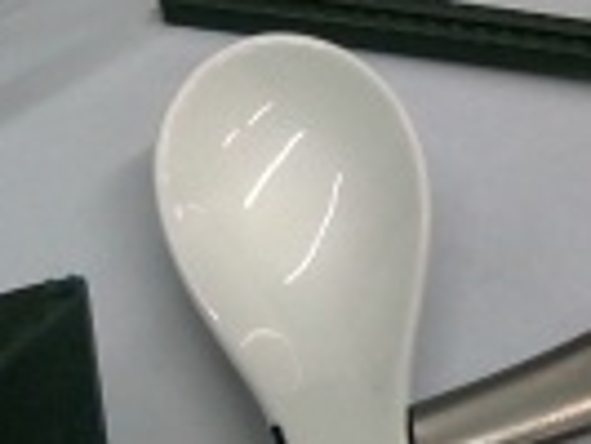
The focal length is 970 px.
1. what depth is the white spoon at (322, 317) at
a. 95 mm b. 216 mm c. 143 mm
c
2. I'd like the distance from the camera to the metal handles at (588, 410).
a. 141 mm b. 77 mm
a
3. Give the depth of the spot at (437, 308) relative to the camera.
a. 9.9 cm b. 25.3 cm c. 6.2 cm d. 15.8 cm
d
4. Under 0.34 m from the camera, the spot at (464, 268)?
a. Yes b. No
a
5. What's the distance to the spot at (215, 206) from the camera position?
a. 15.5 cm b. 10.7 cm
a
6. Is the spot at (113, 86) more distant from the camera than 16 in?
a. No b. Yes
a
